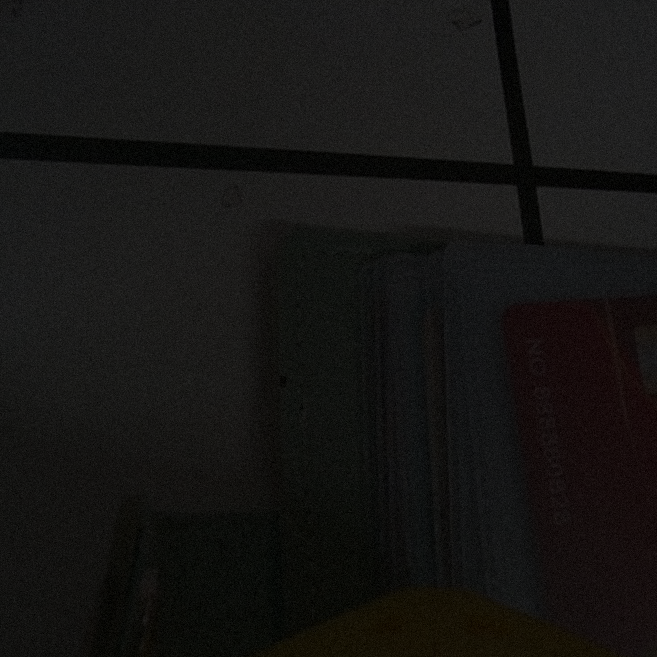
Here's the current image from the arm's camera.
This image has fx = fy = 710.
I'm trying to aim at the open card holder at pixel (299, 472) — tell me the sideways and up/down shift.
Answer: Left by 19 mm / up by 16 mm.
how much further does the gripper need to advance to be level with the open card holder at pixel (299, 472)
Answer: 12 mm.
